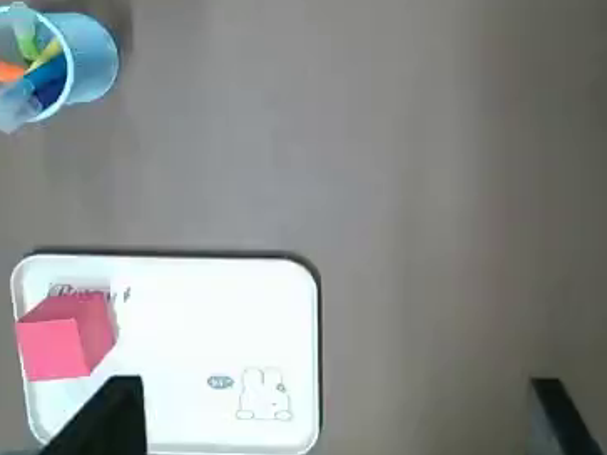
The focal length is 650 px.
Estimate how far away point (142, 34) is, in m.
0.59
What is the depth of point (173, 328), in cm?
65.8
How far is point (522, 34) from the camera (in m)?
0.58
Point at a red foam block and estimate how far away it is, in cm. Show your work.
Location: (64, 337)
Endpoints: (60, 297), (71, 376)
Size in pixels = √((71 − 60)² + (376 − 297)²) = 80 px
Actual size ≈ 7.7 cm
Distance = focal length × actual size / size in pixels = 650 × 7.7 / 80 = 62.6 cm
